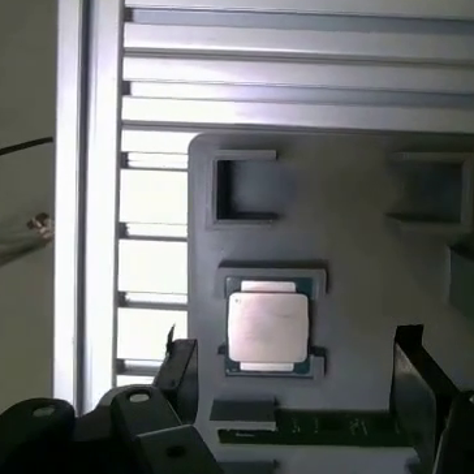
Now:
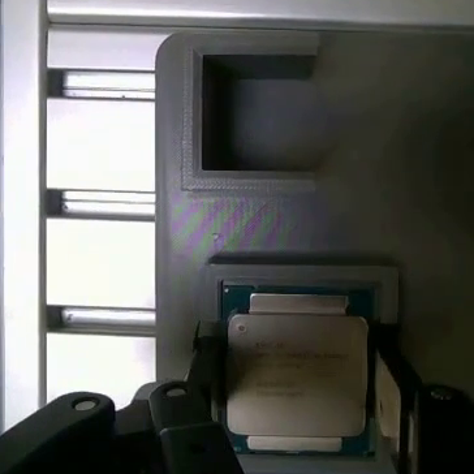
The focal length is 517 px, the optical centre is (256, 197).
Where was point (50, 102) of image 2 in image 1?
[122, 171]
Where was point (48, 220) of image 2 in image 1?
[120, 241]
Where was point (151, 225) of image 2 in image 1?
[184, 244]
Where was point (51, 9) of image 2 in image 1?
[123, 117]
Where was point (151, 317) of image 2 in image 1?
[184, 298]
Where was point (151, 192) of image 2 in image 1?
[183, 224]
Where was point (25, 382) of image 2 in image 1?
[105, 339]
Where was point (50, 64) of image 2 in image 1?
[122, 149]
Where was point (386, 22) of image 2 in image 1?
[320, 126]
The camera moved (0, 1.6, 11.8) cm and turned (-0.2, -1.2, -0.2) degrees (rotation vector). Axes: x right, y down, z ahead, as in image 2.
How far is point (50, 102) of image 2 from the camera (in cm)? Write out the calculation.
Same point in image 1: (122, 171)
Lens distortion: small
Without the rotation = (122, 171) rotated by (0.2, 1.2, 0.2) degrees = (134, 169)
Disparity in x = 134 - 50 = 84 px
Pixels from centre = 134 - 256 = -122 px
Depth = (focal length * move right - pixels from centre * move ahead) / disparity = (517 * 0 - (-122) * 11.8) / 84 = (0 - (-1439.6)) / 84 = 1439.6 / 84 = 17.1 cm
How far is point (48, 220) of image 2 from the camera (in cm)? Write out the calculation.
Same point in image 1: (120, 241)
Lens distortion: small
Without the rotation = (120, 241) rotated by (0.2, 1.2, 0.2) degrees = (131, 239)
Disparity in x = 131 - 48 = 83 px
Pixels from centre = 131 - 256 = -125 px
Depth = (focal length * move right - pixels from centre * move ahead) / disparity = (517 * 0 - (-125) * 11.8) / 83 = (0 - (-1475)) / 83 = 1475 / 83 = 17.8 cm
